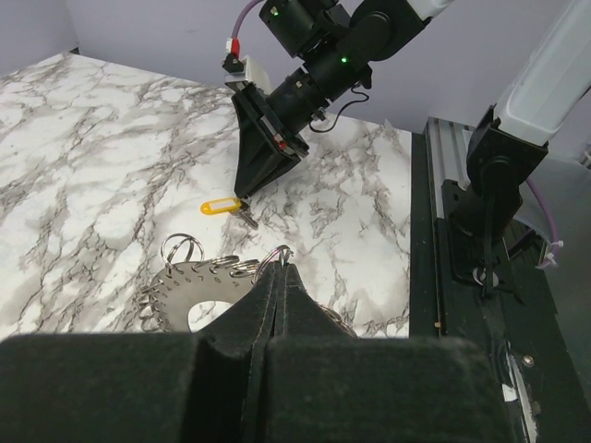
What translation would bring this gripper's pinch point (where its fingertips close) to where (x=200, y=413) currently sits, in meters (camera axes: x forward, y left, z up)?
(-0.109, 0.005, -0.002)

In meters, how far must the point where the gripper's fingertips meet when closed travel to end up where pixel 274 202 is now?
0.32

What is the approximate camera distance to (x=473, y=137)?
1.353 feet

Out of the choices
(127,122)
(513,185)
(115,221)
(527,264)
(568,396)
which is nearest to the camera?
(568,396)

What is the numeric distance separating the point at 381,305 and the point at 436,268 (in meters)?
0.10

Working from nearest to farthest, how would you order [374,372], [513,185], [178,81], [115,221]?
[374,372] → [513,185] → [115,221] → [178,81]

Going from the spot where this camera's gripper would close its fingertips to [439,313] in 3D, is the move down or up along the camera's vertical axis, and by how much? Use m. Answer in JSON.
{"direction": "down", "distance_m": 0.075}

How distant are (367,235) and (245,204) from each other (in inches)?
6.15

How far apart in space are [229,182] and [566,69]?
37.7 centimetres

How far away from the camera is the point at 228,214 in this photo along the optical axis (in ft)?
1.44

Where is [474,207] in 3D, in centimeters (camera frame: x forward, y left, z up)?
(43.2, -21.2, 2.2)

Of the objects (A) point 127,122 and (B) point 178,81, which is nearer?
(A) point 127,122

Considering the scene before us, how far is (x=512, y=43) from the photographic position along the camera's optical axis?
1.927 ft

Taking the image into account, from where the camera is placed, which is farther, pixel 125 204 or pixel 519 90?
pixel 125 204

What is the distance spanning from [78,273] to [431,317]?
359 millimetres

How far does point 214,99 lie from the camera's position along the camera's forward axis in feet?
2.15

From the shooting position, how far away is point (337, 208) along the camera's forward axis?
47.5 centimetres

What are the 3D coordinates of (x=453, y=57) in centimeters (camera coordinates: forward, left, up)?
(61.9, -26.9, 29.0)

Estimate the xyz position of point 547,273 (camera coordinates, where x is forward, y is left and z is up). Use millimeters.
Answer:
(436, -303, -58)

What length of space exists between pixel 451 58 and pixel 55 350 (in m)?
0.72

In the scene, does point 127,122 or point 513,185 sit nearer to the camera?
point 513,185

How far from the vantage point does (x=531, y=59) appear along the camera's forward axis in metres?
0.34

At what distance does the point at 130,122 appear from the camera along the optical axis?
1.843ft

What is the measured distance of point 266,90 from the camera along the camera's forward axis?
0.46 metres

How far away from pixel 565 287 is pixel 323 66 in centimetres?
37.8

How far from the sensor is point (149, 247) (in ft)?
1.26

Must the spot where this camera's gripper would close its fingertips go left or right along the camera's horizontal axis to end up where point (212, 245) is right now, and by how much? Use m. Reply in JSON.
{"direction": "left", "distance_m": 0.088}
